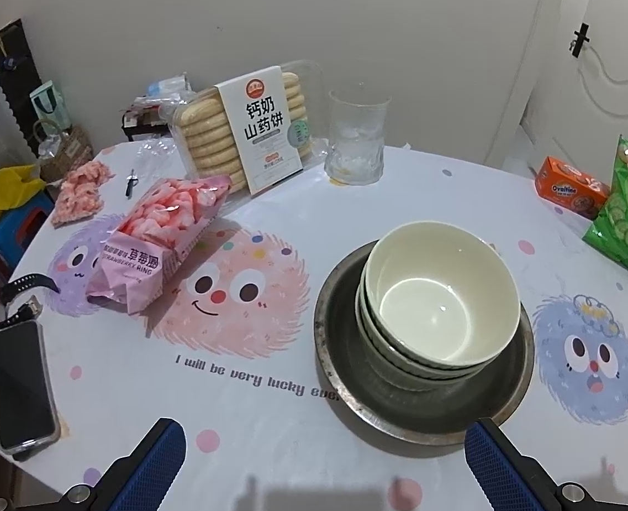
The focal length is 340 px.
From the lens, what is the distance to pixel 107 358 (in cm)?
28.8

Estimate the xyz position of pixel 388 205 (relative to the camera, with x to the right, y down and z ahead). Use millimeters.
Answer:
(91, -64, 415)

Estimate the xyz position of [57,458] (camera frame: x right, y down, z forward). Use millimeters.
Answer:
(-258, 179, 218)

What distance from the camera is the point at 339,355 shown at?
246 millimetres

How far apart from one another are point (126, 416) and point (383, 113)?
0.42 m

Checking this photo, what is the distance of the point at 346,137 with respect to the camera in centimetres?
39.4

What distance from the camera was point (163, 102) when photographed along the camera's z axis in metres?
0.89

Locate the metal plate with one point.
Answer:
[427,423]

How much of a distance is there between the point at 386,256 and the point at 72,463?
0.34 m

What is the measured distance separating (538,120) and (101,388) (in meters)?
2.40

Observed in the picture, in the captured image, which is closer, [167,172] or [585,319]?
[585,319]

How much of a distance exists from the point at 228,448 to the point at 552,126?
2.16 m

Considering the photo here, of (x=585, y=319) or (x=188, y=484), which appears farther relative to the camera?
(x=585, y=319)

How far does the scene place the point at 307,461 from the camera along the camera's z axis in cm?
23.1

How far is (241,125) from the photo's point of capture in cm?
36.7

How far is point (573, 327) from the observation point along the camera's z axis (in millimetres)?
302

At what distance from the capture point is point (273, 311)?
1.051ft
